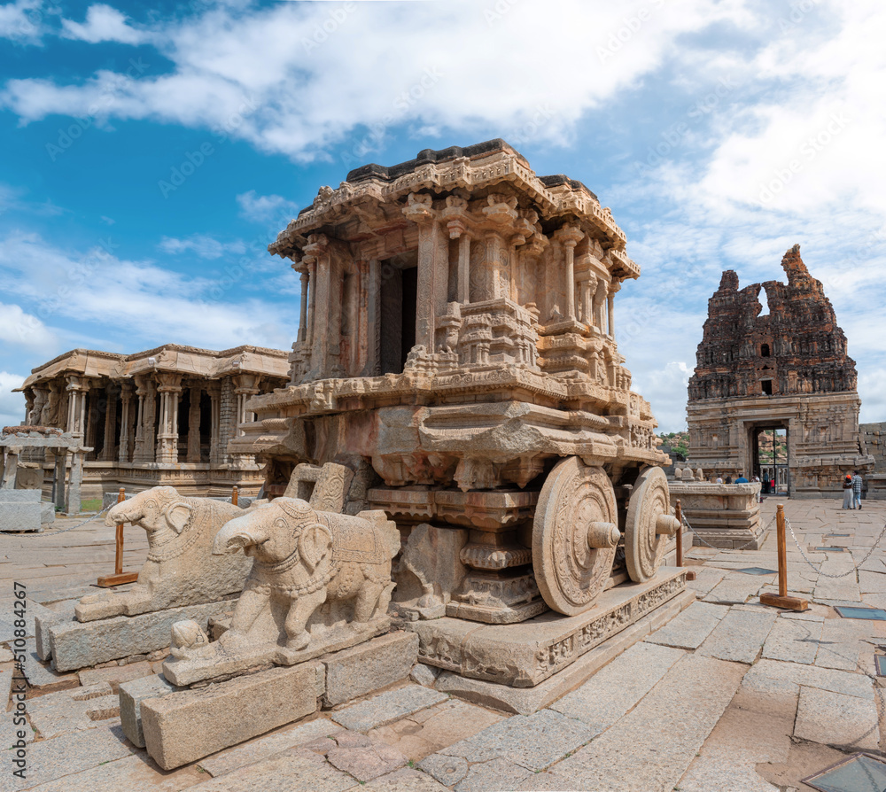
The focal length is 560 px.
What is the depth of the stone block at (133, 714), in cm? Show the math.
Opposite edges: (145, 676), (145, 747)
Physical size ≈ 36.4 cm
Size in the image = 747 - 676 = 71 px
Distance = focal length · physical size / size in the image = 560 · 36.4 / 71 = 287.1 cm
